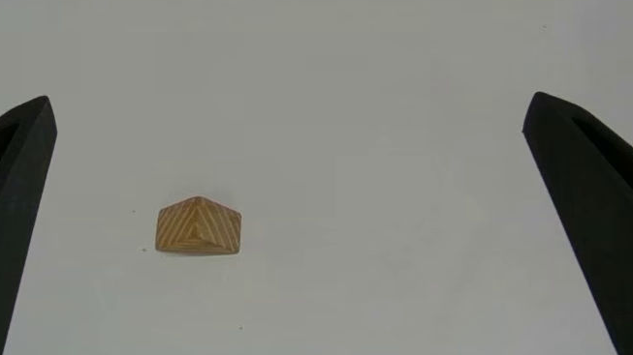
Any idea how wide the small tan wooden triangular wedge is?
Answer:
3.3cm
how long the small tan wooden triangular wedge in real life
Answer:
4.9cm
